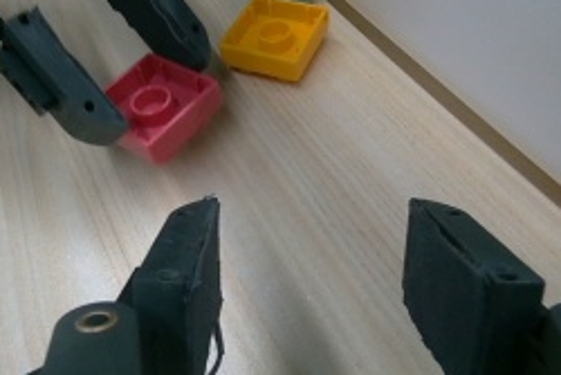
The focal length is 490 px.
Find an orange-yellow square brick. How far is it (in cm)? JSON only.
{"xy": [270, 43], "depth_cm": 18.2}
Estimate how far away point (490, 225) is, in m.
0.143
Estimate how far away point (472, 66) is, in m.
0.143
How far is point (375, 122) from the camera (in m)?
0.169
